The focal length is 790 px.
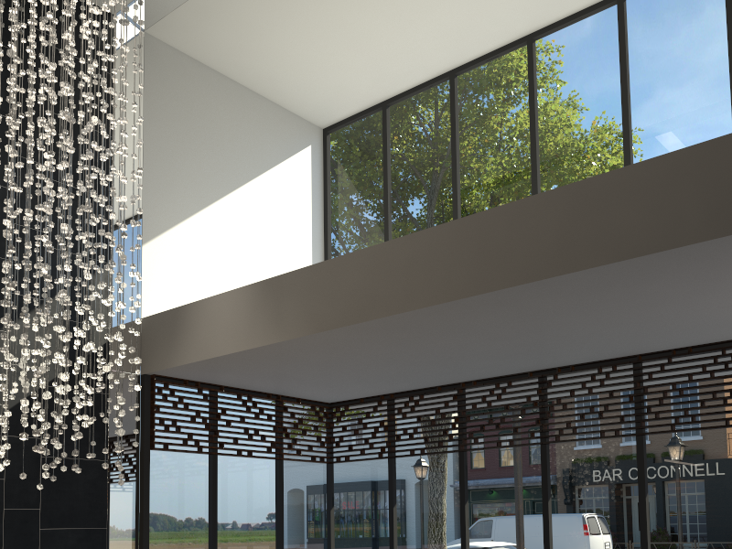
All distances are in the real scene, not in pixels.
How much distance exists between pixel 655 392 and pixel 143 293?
4422 millimetres

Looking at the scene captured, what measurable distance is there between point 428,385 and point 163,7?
13.2 feet

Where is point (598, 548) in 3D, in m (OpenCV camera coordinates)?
(1.93, 2.22, 6.16)

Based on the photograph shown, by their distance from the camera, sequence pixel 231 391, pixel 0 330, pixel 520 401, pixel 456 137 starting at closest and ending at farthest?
1. pixel 0 330
2. pixel 520 401
3. pixel 231 391
4. pixel 456 137

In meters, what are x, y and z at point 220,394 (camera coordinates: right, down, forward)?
(-1.38, 1.13, 7.50)

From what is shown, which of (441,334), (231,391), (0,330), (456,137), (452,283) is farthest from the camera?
(456,137)

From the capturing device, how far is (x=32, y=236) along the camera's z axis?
6.51 m

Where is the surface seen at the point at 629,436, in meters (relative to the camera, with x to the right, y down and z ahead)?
(2.14, 1.29, 6.23)

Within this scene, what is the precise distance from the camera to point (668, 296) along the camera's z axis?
481 cm

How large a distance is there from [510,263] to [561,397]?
7.97 feet

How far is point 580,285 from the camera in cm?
460

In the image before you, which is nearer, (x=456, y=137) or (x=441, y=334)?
(x=441, y=334)

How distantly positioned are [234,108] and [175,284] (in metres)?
2.08

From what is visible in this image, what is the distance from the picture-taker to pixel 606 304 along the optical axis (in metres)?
4.95

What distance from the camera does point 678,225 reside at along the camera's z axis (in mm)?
4051

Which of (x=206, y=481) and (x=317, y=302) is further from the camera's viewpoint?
(x=206, y=481)

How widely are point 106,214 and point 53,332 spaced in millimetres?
1186

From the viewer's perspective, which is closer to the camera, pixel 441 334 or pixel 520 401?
pixel 441 334

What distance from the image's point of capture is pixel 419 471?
24.7 ft

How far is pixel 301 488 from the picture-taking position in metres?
7.99

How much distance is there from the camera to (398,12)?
763 centimetres

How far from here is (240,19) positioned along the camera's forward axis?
25.4 ft

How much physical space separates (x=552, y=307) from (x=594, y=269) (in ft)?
2.41
